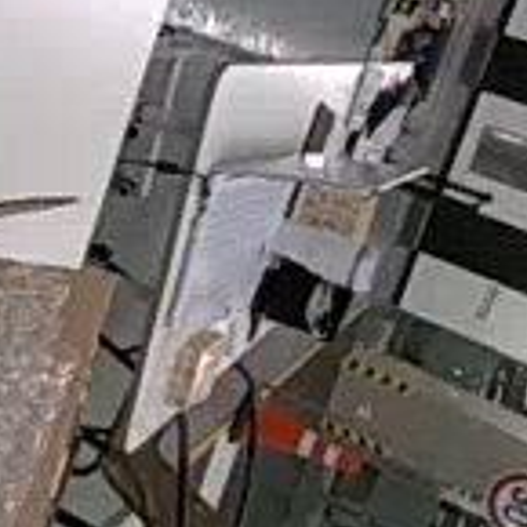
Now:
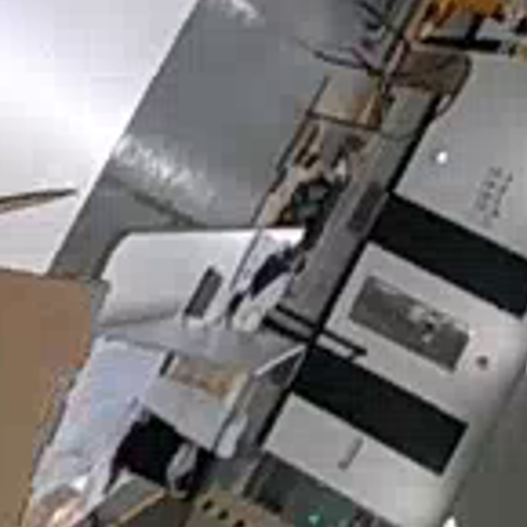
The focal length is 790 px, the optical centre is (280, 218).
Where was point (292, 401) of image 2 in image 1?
[422, 259]
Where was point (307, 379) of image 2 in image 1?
[434, 238]
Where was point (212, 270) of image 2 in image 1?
[323, 106]
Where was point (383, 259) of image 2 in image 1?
[500, 106]
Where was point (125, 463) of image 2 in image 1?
[263, 311]
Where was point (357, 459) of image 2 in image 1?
[495, 309]
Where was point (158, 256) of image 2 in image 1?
[264, 89]
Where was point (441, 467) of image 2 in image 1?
out of view
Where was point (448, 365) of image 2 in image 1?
out of view
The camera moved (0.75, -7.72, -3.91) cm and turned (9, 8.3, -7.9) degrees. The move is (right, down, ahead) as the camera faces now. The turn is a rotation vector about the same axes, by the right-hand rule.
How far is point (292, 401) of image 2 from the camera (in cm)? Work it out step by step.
In image 1: (422, 259)
Lens distortion: small
With the camera's turn undone = (422, 259) rotated by (-9, -8.3, 7.9) degrees = (292, 395)
Shift in y = 395 - 401 = -6 px, too small to triangulate
Depth by eye ≈ 1095.6 cm
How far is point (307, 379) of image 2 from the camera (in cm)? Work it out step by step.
In image 1: (434, 238)
Lens distortion: small
With the camera's turn undone = (434, 238) rotated by (-9, -8.3, 7.9) degrees = (307, 375)
Shift in y = 375 - 379 = -4 px, too small to triangulate
Depth by eye ≈ 1096.5 cm
